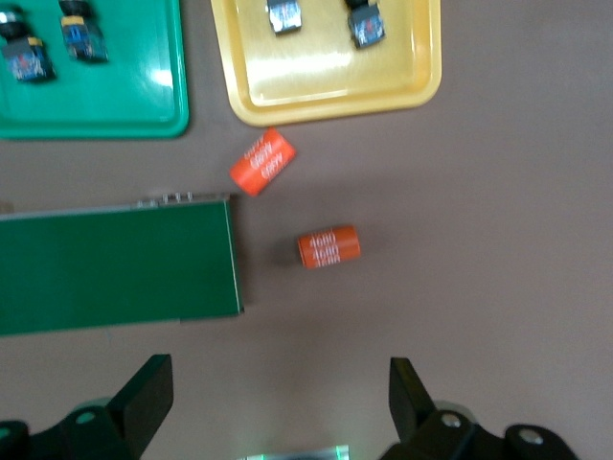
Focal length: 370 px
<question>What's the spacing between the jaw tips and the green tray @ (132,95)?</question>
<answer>roughly 43.3 cm</answer>
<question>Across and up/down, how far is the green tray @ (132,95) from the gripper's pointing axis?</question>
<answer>left: 20.8 cm, then up: 19.5 cm</answer>
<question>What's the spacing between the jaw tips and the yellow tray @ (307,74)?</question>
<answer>roughly 40.4 cm</answer>
